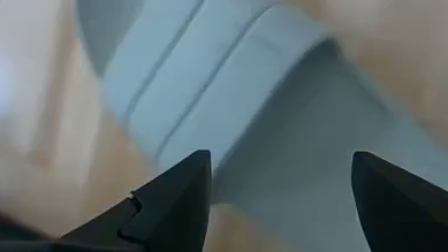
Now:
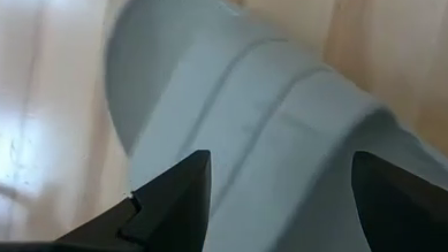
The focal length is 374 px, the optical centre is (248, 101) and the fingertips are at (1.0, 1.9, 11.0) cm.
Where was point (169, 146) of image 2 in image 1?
[142, 67]
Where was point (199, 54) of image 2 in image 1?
out of view
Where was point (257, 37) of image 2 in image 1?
out of view
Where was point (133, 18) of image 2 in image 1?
out of view
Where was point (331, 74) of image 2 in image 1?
[293, 4]
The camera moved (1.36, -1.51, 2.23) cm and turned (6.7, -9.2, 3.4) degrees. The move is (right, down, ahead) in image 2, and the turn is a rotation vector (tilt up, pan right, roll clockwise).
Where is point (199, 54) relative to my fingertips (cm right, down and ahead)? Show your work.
In image 1: out of view, so can't triangulate
Estimated depth ≈ 16.1 cm
Right of the camera = (x − centre x) × depth / focal length = (199 − 248) × 16.1 / 374 = -2.1 cm
Down from the camera = (y − centre y) × depth / focal length = (54 − 101) × 16.1 / 374 = -2.0 cm
From the fingertips = (right, down, depth) − fingertips = (-2.1, -2.0, 16.1) − (1.0, 1.9, 11.0) = (-3.1, -3.9, 5.1) cm
Would closing now pinch that exact spot? no
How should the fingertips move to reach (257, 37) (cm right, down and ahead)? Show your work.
In image 1: out of view, so can't triangulate
Estimated depth ≈ 15.9 cm
Right of the camera = (x − centre x) × depth / focal length = (257 − 248) × 15.9 / 374 = 0.4 cm
Down from the camera = (y − centre y) × depth / focal length = (37 − 101) × 15.9 / 374 = -2.7 cm
From the fingertips = (right, down, depth) − fingertips = (0.4, -2.7, 15.9) − (1.0, 1.9, 11.0) = (-0.6, -4.6, 4.9) cm
Would closing now pinch that exact spot? no
